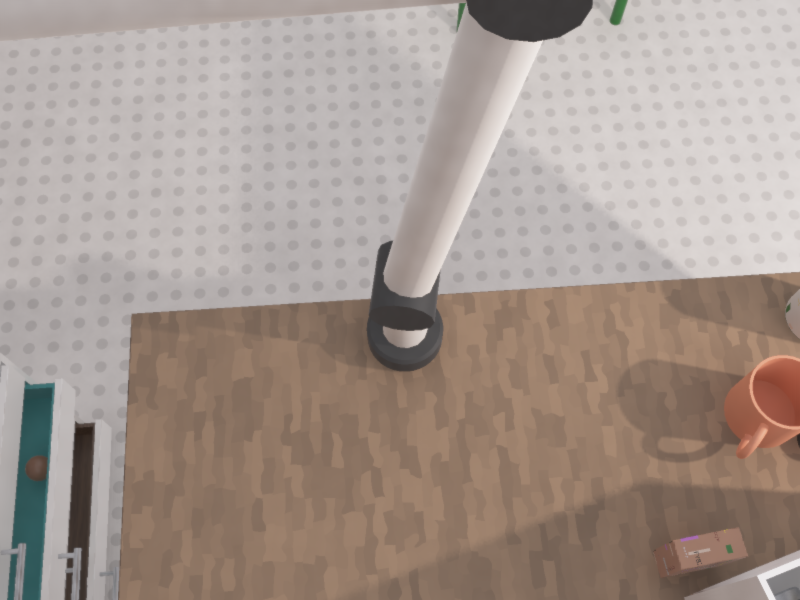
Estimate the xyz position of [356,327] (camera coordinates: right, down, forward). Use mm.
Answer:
(-53, 33, 1114)

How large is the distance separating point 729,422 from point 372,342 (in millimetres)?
424

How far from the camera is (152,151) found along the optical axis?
6.958 ft

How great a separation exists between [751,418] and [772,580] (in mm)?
176

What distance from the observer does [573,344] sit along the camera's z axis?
3.628 ft

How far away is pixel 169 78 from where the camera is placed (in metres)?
2.20

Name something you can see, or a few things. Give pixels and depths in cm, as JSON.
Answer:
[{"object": "box", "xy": [700, 552], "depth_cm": 93.3}]

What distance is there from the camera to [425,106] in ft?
7.12

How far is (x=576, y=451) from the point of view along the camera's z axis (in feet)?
3.46

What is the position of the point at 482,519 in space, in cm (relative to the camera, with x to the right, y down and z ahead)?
(9.2, 24.5, 102.6)

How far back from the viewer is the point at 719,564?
0.97 m

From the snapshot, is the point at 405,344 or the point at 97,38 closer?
the point at 405,344

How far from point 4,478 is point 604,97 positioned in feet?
5.03

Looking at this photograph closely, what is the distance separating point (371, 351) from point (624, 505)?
33.9 cm

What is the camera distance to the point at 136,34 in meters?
2.25

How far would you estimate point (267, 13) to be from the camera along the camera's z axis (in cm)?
55.0

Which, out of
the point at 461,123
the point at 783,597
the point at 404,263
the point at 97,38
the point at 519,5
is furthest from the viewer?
the point at 97,38

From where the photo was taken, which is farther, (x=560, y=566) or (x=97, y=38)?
(x=97, y=38)
